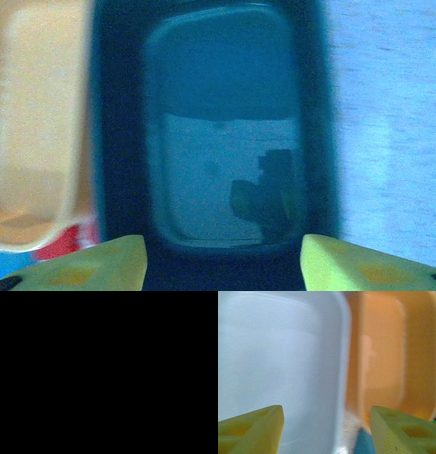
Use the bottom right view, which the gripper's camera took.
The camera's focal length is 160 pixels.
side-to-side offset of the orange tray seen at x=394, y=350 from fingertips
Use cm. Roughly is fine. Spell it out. Right thirteen centimetres
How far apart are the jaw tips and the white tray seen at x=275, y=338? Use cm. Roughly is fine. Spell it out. Sixteen centimetres
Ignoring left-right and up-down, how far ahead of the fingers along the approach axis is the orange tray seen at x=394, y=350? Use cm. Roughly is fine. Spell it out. Twenty-two centimetres
